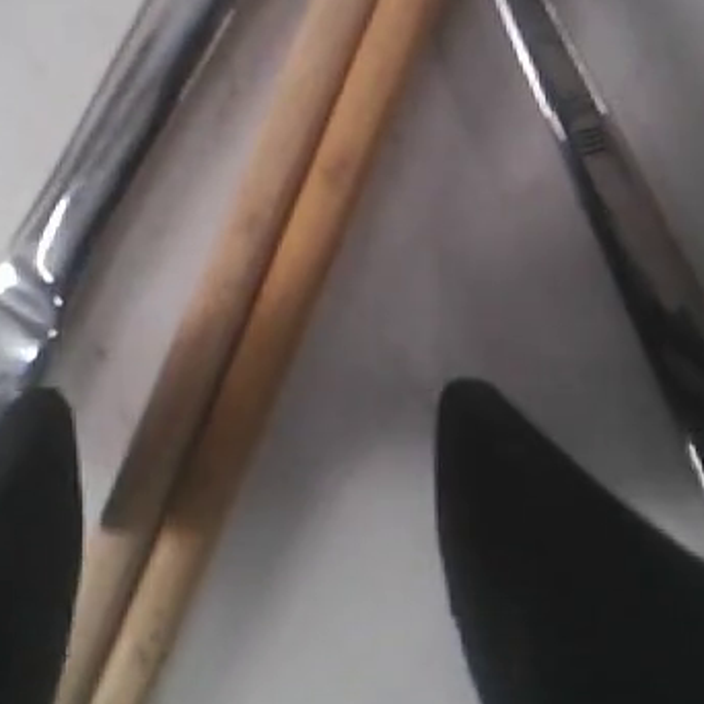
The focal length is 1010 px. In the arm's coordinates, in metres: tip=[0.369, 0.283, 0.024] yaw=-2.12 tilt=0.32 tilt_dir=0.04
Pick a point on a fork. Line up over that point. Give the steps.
Fork: at (614, 241)
Spot straight below the gripper: (257, 482)
Offset right in the image ~ 0.045 m
Offset up in the image ~ 0.034 m
Image right, in the arm's axes = (cos(yaw), sin(yaw)) = (cos(-2.12), sin(-2.12)) = (-0.522, -0.853)
Image up, in the arm's axes = (-sin(yaw), cos(yaw)) = (0.853, -0.522)
Move = offset right * image right + offset up * image up = 0.045 * (-0.522, -0.853) + 0.034 * (0.853, -0.522) = (0.006, -0.056) m
New position = tip + move = (0.369, 0.283) + (0.006, -0.056) = (0.375, 0.227) m
Distance to move = sqrt(0.006**2 + (-0.056)**2) = 0.056 m
Lined up already (within 0.02 m)? 0.056 >= 0.02, so no
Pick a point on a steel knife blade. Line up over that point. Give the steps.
Steel knife blade: at (145, 87)
Spot straight below the gripper: (257, 482)
Offset right in the image ~ -0.017 m
Offset up in the image ~ 0.052 m
Image right, in the arm's axes = (cos(yaw), sin(yaw)) = (cos(-2.12), sin(-2.12)) = (-0.522, -0.853)
Image up, in the arm's axes = (-sin(yaw), cos(yaw)) = (0.853, -0.522)
Move = offset right * image right + offset up * image up = -0.017 * (-0.522, -0.853) + 0.052 * (0.853, -0.522) = (0.053, -0.013) m
New position = tip + move = (0.369, 0.283) + (0.053, -0.013) = (0.422, 0.270) m
Distance to move = sqrt(0.053**2 + (-0.013)**2) = 0.055 m
Lined up already (within 0.02 m)? 0.055 >= 0.02, so no
